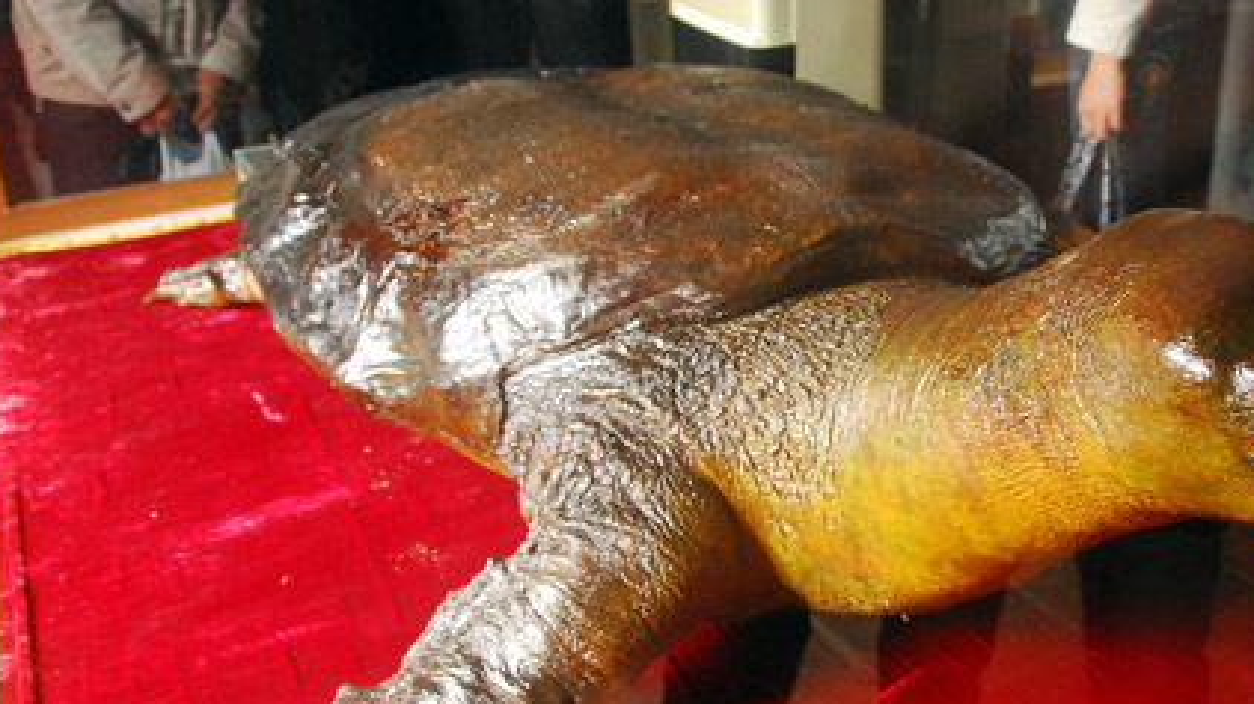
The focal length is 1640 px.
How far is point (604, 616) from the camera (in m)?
2.006
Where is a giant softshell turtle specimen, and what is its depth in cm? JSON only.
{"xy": [780, 390], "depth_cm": 213.6}
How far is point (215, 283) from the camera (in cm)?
321.2
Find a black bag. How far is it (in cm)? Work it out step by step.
Pixel: (1089, 191)
Endpoints: (1068, 245), (1109, 138)
Span in the image = √((1109 − 1068)² + (245 − 138)²) = 115 px
Physical span ≈ 19.9 cm
Distance = focal length × physical span / span in the image = 1640 × 19.9 / 115 = 283.8 cm
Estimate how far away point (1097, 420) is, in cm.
176.3
